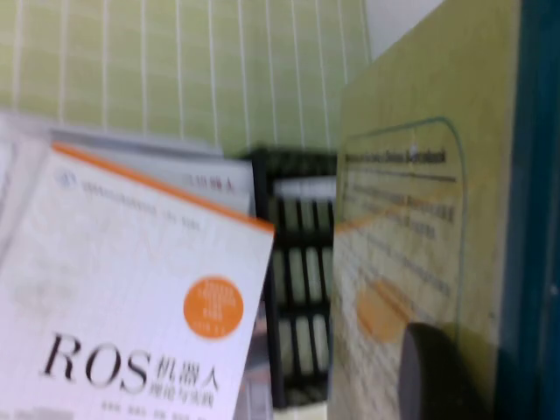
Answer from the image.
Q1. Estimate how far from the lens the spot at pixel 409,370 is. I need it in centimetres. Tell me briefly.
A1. The spot at pixel 409,370 sits 10.2 centimetres from the camera.

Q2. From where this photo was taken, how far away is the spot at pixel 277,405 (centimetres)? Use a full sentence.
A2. Along the camera's viewing axis, the spot at pixel 277,405 is 48.6 centimetres out.

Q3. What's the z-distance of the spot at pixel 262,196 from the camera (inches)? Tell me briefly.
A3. The spot at pixel 262,196 sits 19.8 inches from the camera.

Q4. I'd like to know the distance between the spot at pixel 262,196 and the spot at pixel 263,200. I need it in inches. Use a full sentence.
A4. A string stretched from the spot at pixel 262,196 to the spot at pixel 263,200 would measure 0.2 inches.

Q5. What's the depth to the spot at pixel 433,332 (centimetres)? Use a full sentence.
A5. The camera sees the spot at pixel 433,332 at a depth of 10.6 centimetres.

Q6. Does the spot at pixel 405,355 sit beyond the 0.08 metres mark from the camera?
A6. Yes

